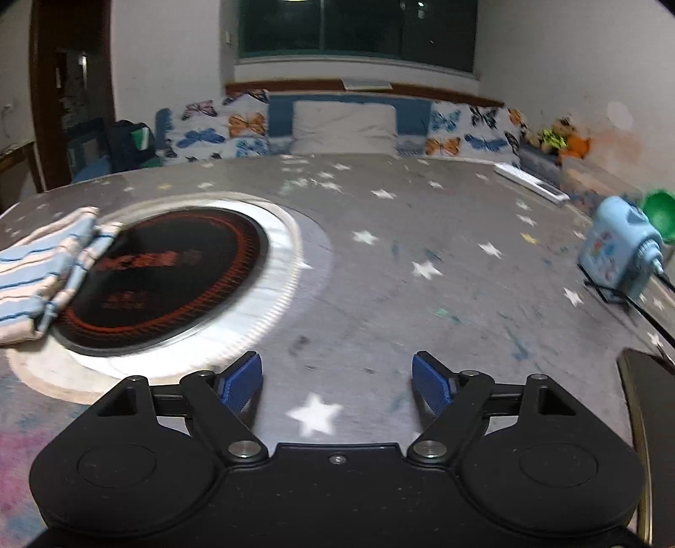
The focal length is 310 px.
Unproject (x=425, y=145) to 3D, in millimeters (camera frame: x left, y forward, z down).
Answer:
(-509, 1683, -797)

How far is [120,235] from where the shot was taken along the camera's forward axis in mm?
306

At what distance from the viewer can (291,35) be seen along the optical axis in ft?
6.33

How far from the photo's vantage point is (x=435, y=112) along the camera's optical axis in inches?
64.28

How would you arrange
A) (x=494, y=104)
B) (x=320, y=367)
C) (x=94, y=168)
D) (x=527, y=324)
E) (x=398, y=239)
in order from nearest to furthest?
(x=320, y=367)
(x=527, y=324)
(x=398, y=239)
(x=94, y=168)
(x=494, y=104)

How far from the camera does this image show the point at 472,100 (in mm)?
1981

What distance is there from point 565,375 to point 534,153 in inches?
71.33

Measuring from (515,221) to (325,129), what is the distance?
1.46 metres

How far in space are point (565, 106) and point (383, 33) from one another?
5.144 feet

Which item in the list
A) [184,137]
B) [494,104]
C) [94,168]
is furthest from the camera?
[494,104]

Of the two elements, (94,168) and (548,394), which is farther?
(94,168)

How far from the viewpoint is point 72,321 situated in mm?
191

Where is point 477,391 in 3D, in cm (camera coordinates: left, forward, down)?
(-3.9, 7.9, 3.1)

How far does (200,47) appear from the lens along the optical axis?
54.95 inches

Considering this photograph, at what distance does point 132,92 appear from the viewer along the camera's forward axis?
145.3 cm

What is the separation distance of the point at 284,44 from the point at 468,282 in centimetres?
261.3

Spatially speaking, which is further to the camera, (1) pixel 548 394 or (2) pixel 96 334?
(2) pixel 96 334

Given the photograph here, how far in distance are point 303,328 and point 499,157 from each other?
1.81m

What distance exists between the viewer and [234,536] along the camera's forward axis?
0.111 ft

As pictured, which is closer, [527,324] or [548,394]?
[548,394]

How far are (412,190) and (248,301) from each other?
283 mm

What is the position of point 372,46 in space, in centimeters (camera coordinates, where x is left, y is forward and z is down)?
(-27.7, 206.0, -193.4)

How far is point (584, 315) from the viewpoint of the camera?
208mm
